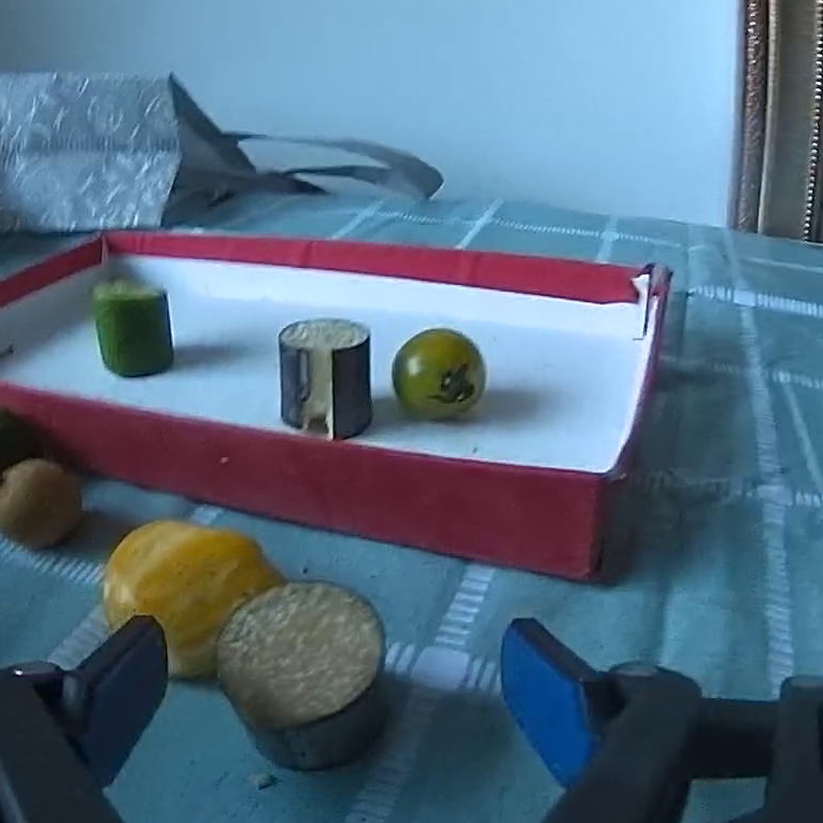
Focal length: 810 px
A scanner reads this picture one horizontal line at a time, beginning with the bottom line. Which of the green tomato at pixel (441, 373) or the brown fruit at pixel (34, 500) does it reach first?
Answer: The brown fruit
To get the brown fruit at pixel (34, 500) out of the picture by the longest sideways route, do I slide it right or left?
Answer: Right
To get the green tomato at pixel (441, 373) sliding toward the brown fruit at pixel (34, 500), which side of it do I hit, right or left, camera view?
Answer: Right
